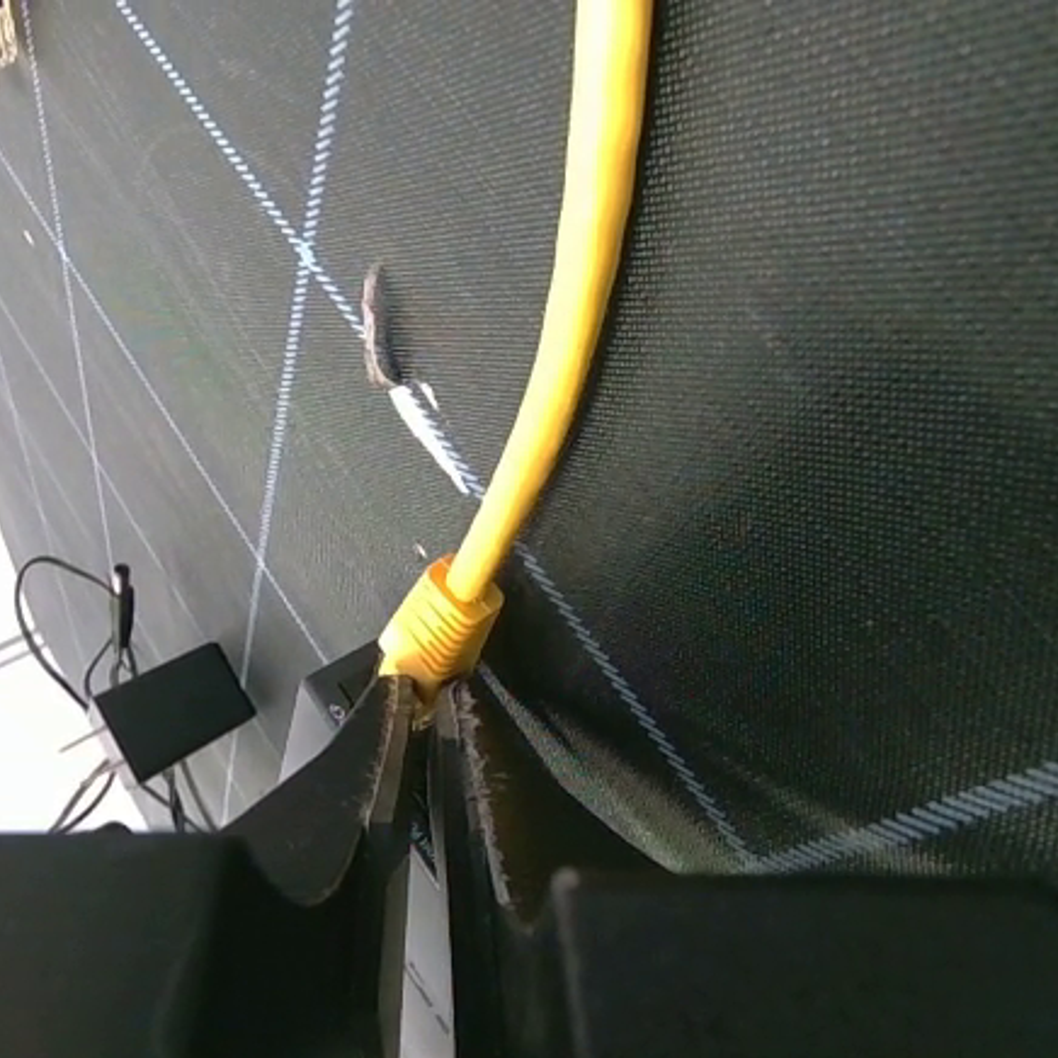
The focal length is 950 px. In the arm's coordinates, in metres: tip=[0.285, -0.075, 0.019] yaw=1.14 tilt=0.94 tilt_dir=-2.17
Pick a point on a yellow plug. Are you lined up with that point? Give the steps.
Yellow plug: at (447, 619)
Where the gripper would land if it went straight down: (489, 661)
Gap right in the image ~ 0.004 m
Gap up in the image ~ 0.020 m
Image right, in the arm's axes = (cos(yaw), sin(yaw)) = (cos(1.14), sin(1.14)) = (0.418, 0.909)
Image up, in the arm's axes = (-sin(yaw), cos(yaw)) = (-0.909, 0.418)
Move = gap right * image right + gap up * image up = 0.004 * (0.418, 0.909) + 0.020 * (-0.909, 0.418) = (-0.017, 0.012) m
New position = tip + move = (0.285, -0.075) + (-0.017, 0.012) = (0.268, -0.063) m
Length of the move = sqrt((-0.017)**2 + 0.012**2) = 0.021 m
Lined up (within 0.02 m)? 0.021 >= 0.02, so no
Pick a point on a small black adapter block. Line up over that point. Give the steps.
Small black adapter block: at (178, 709)
Where the gripper would land if it went straight down: (489, 661)
Gap right in the image ~ -0.130 m
Gap up in the image ~ -0.124 m
Image right, in the arm's axes = (cos(yaw), sin(yaw)) = (cos(1.14), sin(1.14)) = (0.418, 0.909)
Image up, in the arm's axes = (-sin(yaw), cos(yaw)) = (-0.909, 0.418)
Move = gap right * image right + gap up * image up = -0.130 * (0.418, 0.909) + (-0.124) * (-0.909, 0.418) = (0.058, -0.170) m
New position = tip + move = (0.285, -0.075) + (0.058, -0.170) = (0.343, -0.245) m
Length of the move = sqrt(0.058**2 + (-0.170)**2) = 0.180 m
Lined up before the move (within 0.02 m)? 0.180 >= 0.02, so no
